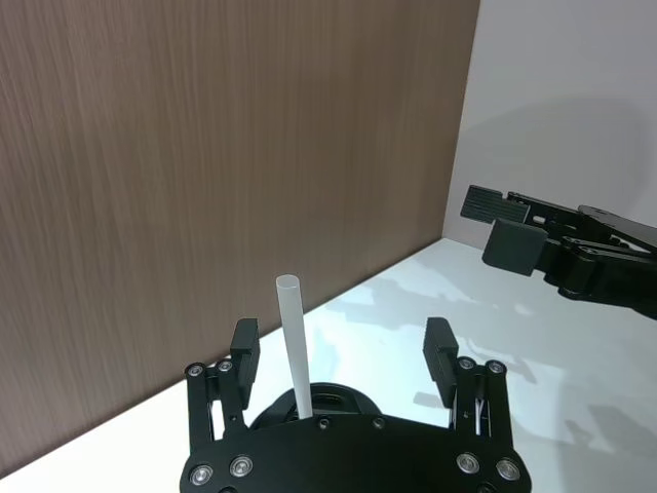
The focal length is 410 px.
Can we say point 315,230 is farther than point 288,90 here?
Yes

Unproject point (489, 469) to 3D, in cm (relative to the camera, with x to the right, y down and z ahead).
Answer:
(4.4, 6.0, 10.9)

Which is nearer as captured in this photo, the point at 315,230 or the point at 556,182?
the point at 315,230

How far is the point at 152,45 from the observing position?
0.278m

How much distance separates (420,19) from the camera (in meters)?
0.493

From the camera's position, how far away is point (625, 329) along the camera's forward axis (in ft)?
1.700

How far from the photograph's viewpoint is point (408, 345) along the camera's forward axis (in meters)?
0.446

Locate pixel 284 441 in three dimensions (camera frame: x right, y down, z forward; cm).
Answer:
(-1.3, 5.6, 11.7)

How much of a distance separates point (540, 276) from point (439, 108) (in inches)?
12.20

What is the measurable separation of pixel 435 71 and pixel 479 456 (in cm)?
54.8

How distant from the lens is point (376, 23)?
43.9 cm

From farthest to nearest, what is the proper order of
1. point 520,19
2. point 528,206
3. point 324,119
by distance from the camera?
point 520,19 > point 324,119 > point 528,206

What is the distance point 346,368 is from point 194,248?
188 mm

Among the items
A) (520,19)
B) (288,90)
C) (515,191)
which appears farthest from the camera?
(515,191)

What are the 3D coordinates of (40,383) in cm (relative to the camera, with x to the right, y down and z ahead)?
(-21.3, 10.0, 29.6)

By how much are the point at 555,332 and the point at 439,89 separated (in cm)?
36.4

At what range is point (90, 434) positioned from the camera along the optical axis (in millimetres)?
331

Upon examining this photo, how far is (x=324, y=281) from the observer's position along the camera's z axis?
0.525m

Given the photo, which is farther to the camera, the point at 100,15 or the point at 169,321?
the point at 169,321

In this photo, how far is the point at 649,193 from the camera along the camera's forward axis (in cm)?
52.7

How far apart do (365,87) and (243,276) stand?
0.254 m

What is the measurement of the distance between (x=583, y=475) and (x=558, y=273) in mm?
264

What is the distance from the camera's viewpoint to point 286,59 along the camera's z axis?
14.45 inches
